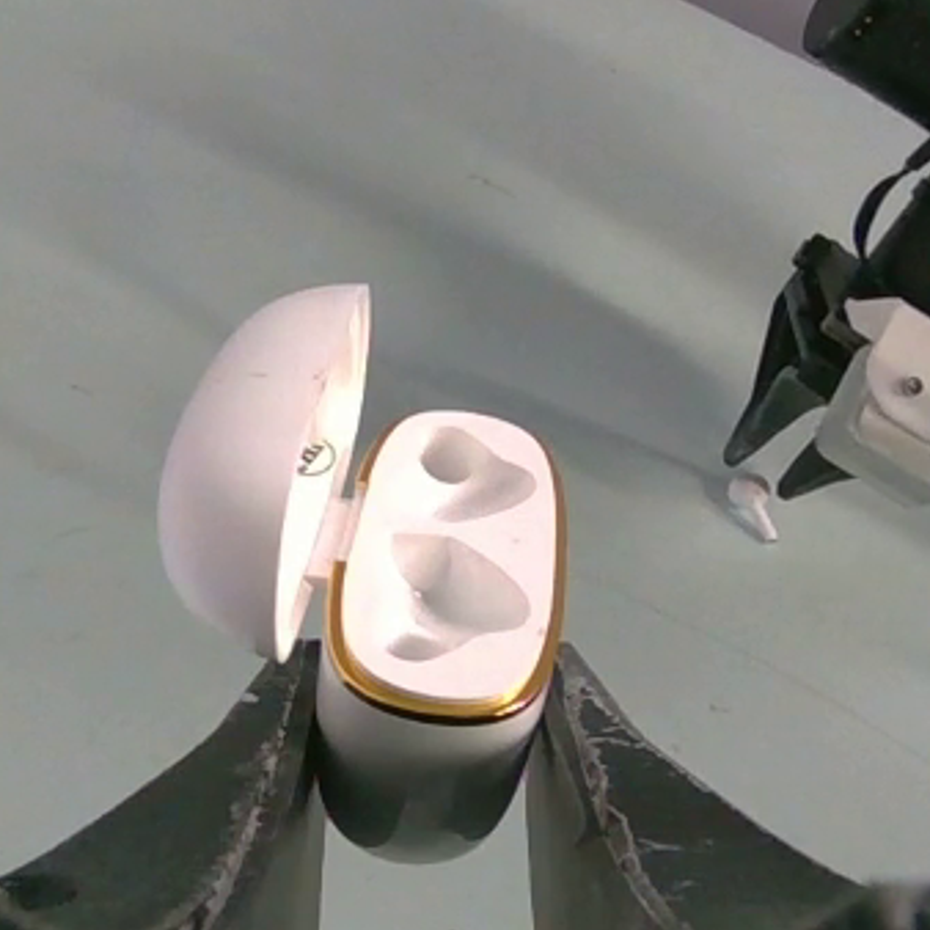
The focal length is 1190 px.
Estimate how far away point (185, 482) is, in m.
0.108
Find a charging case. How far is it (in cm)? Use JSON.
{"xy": [430, 546], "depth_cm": 12.1}
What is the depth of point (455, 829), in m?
0.116
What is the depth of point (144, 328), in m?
0.499
